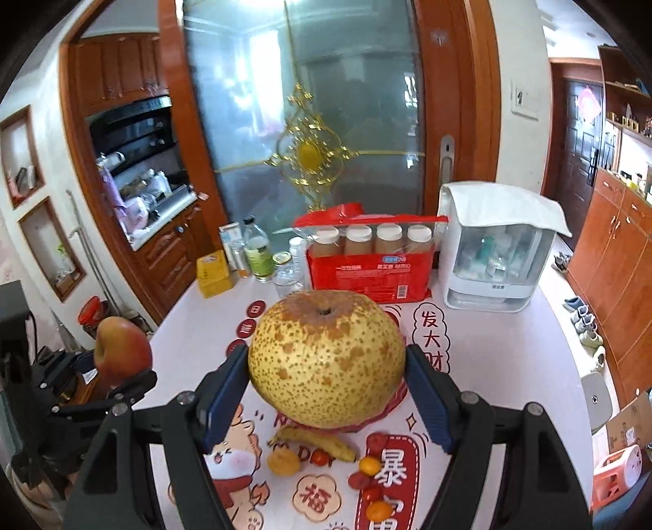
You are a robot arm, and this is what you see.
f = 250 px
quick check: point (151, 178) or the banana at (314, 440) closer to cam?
The banana at (314, 440).
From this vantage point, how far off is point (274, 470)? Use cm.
31 cm.
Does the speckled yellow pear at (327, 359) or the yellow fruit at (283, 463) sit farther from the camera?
The yellow fruit.
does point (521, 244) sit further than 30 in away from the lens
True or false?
False.
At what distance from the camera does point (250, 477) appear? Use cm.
32 cm.
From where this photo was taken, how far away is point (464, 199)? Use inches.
16 in.
